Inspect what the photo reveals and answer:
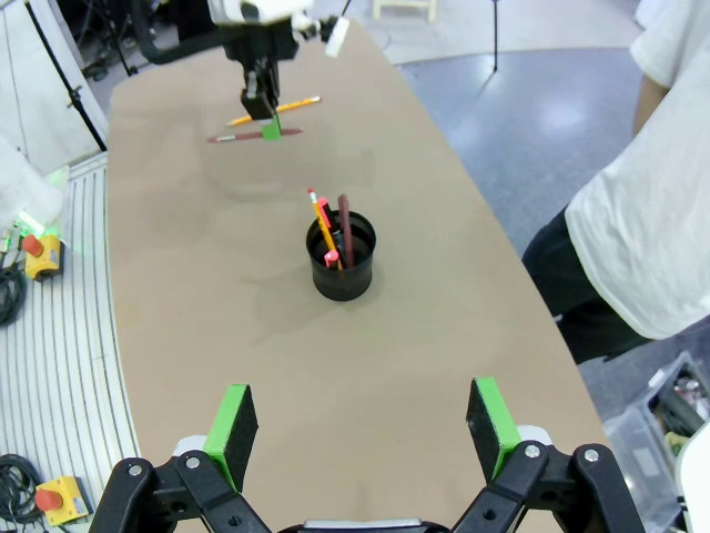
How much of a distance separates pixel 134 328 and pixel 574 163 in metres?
2.115

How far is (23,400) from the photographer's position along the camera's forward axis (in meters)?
0.589

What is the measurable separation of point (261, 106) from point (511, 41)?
2.660m

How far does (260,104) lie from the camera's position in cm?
43.0

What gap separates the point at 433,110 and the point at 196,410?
6.376 feet

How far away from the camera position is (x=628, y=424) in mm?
1188

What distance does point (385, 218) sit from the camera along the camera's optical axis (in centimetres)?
59.8

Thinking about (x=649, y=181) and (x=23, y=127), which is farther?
(x=23, y=127)

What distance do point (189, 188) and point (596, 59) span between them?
3.088m

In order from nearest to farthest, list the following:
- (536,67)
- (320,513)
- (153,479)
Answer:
(153,479) → (320,513) → (536,67)

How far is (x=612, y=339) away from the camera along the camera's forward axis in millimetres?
762

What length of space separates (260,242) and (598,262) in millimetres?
593

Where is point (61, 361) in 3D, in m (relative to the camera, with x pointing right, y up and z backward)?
(-0.572, -0.162, -0.628)

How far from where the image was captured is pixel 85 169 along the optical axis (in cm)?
82.0

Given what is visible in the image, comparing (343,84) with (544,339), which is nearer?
(544,339)

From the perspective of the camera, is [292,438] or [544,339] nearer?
[292,438]

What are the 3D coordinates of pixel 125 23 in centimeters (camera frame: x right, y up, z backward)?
(-163.5, 181.3, -213.2)

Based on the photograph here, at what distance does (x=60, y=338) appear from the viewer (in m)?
0.646

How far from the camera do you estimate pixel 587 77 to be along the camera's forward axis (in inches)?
87.34

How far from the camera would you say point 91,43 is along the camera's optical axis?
231.0 centimetres

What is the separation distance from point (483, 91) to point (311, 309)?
205.7cm

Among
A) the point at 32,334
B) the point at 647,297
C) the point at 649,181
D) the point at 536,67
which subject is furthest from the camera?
the point at 536,67

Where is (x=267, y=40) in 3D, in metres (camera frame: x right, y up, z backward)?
(-0.099, 0.269, -0.395)
